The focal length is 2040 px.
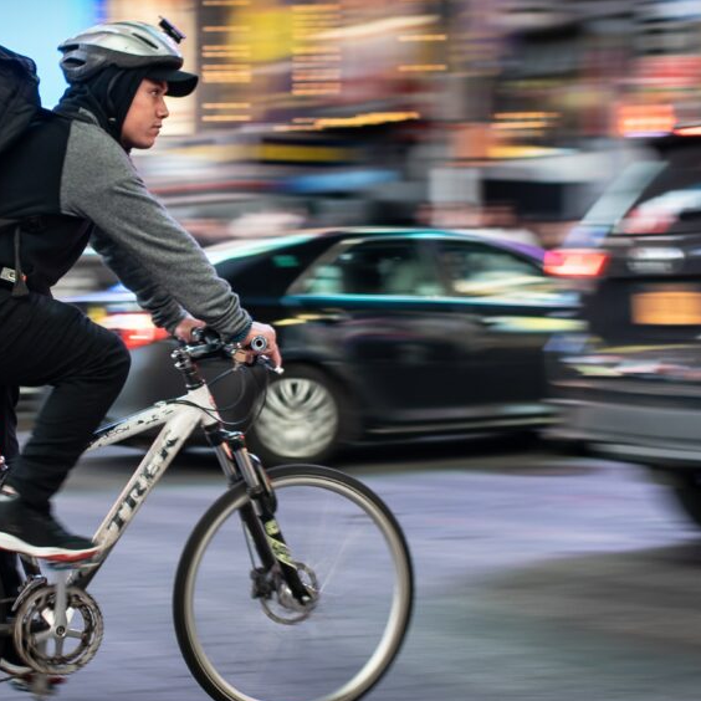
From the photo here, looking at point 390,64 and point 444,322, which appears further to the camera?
point 390,64

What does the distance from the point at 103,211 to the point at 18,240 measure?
22 cm

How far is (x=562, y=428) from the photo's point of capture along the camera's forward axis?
8.39 m

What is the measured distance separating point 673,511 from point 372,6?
76.3 ft

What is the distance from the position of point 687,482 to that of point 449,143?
2067 centimetres

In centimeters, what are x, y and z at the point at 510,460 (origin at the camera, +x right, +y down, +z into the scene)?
(97, 67, 1239)

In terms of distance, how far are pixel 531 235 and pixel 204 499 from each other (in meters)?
13.4

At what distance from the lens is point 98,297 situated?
12.3 m

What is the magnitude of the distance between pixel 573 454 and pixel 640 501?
208 centimetres

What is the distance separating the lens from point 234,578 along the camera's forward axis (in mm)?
5372

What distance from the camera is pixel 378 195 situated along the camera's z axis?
93.9 ft

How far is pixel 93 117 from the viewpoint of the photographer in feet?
16.6

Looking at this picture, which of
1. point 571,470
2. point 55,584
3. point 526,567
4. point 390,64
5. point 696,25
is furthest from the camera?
point 390,64

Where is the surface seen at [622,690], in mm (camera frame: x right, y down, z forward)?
(770, 963, 5788)

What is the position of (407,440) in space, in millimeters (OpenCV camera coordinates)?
(340, 541, 12266)

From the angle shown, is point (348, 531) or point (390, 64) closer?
point (348, 531)

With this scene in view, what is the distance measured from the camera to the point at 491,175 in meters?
28.2

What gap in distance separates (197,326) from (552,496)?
17.8 feet

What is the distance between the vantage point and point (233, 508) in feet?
17.6

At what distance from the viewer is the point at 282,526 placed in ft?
18.0

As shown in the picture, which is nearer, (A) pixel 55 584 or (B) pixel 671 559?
(A) pixel 55 584

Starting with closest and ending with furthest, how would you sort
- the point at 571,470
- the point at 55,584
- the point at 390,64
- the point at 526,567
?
1. the point at 55,584
2. the point at 526,567
3. the point at 571,470
4. the point at 390,64

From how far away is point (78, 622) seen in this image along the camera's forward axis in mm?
5130
